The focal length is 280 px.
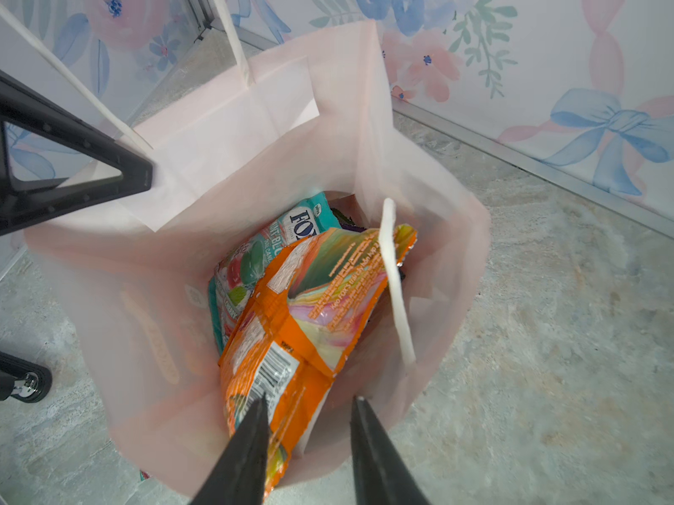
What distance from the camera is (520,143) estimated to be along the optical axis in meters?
0.45

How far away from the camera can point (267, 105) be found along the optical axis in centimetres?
16.4

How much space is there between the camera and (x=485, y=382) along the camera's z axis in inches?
13.91

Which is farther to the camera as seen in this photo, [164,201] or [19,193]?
[164,201]

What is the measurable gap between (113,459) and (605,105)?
70.8 centimetres

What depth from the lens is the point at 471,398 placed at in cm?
34.8

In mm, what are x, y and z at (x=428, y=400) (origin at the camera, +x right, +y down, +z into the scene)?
(106, 164, 347)

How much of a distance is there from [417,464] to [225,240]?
1.028 ft

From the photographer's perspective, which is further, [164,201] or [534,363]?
[534,363]

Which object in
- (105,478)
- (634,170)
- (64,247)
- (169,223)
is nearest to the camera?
(64,247)

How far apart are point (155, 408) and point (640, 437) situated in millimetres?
479

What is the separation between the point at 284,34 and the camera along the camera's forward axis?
0.49 m

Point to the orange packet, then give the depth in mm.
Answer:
(277, 350), 134 mm

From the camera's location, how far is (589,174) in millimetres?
436

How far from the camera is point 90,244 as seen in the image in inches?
6.01

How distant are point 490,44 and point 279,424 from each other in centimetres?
44.9

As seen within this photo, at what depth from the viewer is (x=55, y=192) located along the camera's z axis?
0.13 metres

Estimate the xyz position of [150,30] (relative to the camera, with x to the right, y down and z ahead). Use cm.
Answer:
(-34.1, -38.1, 48.6)
